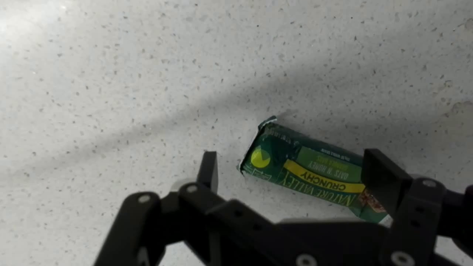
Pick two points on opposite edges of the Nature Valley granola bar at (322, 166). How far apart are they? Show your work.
Real span ≈ 4.1 cm
Opposite edges: (311, 195), (331, 144)
Span in the image = √((331 − 311)² + (195 − 144)²) = 55 px
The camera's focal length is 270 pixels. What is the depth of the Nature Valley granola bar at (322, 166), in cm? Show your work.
Depth = focal length × real span ÷ span in the image = 270 × 4.1 ÷ 55 = 20.1 cm
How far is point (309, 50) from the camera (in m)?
0.190
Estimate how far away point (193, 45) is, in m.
0.186
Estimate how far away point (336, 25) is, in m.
0.186
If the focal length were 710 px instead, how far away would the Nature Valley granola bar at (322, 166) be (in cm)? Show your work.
Depth = focal length × real span ÷ span in the image = 710 × 4.1 ÷ 55 = 52.9 cm
